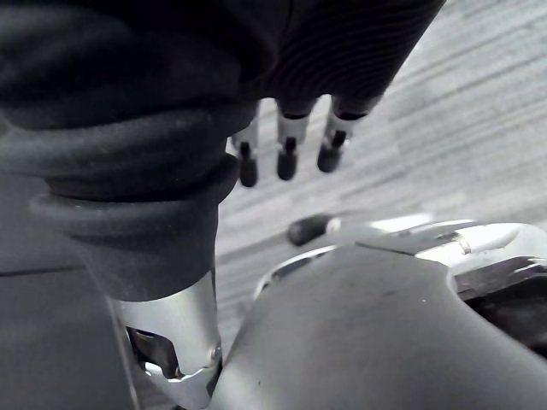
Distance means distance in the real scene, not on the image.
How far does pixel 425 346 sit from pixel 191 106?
0.353 feet

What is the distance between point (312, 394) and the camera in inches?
3.44

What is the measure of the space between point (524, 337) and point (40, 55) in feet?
0.73

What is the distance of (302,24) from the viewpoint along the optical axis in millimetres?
61

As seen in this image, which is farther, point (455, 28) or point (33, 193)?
point (455, 28)

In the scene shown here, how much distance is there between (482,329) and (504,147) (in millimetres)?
569

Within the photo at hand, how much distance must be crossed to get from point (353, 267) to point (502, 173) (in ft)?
1.77

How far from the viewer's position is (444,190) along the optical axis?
0.51 m

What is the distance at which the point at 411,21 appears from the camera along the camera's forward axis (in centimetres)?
6.7

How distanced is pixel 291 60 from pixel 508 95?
653mm

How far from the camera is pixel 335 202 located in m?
0.57

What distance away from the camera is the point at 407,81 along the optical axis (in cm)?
54.2

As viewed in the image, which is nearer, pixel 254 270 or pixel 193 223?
pixel 193 223

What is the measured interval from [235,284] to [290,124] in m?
0.53

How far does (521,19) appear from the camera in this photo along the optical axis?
49.5 cm

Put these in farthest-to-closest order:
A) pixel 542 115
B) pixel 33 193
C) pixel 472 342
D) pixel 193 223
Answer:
1. pixel 542 115
2. pixel 33 193
3. pixel 472 342
4. pixel 193 223

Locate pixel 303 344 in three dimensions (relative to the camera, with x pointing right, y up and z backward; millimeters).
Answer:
(15, -53, -106)

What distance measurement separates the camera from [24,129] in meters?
0.04

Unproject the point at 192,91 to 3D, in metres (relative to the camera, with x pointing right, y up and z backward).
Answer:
(-0.014, 0.023, -0.049)

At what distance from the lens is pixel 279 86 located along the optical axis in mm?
84

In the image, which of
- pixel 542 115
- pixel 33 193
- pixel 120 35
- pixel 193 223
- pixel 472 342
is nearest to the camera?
pixel 120 35

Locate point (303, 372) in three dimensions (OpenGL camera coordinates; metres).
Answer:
(0.014, -0.058, -0.095)

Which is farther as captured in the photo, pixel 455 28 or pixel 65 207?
pixel 455 28
